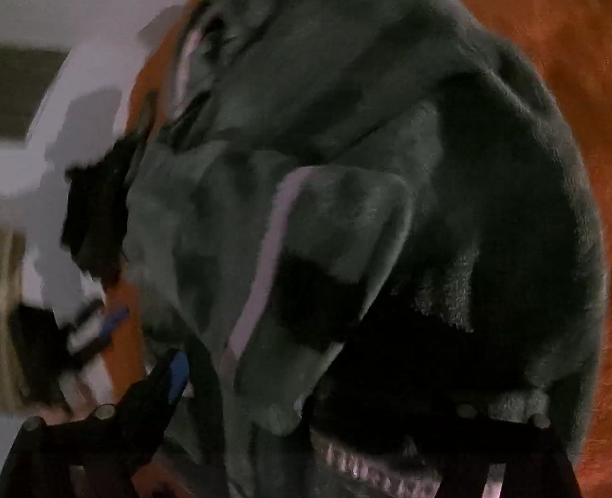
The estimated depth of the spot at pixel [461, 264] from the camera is 125 mm.
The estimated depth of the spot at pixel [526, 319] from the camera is 98 mm.
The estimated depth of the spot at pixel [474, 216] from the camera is 123 mm.
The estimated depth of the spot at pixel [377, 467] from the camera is 131 mm.
